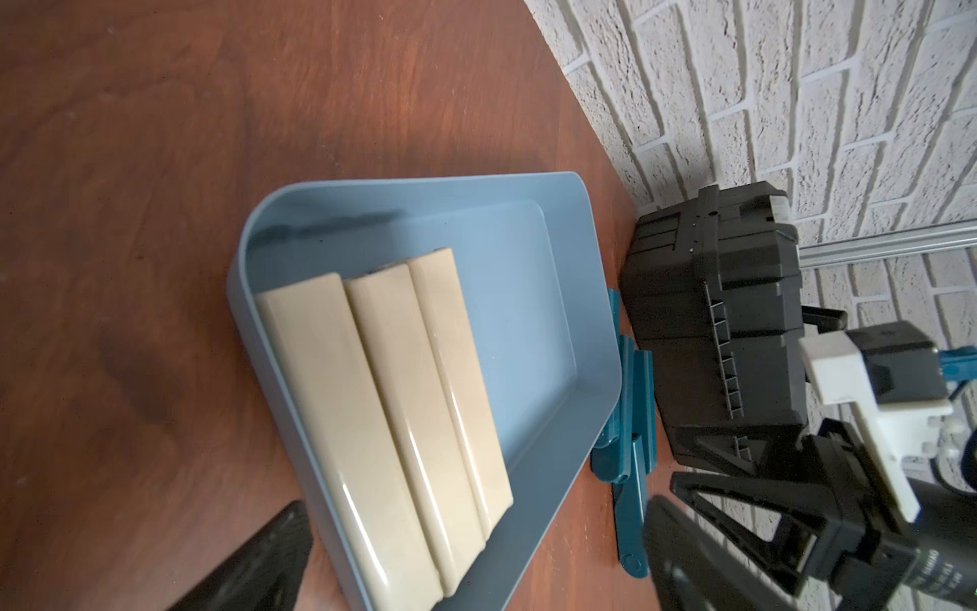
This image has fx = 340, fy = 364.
| the plain cream bar @ 307,316 horizontal side vs hand | left |
| nearest to tool tip (the light blue storage box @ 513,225 vs the beige bar @ 381,294) | the beige bar |
| the plain cream bar @ 307,316 distance along gripper axis | 2.8 centimetres |
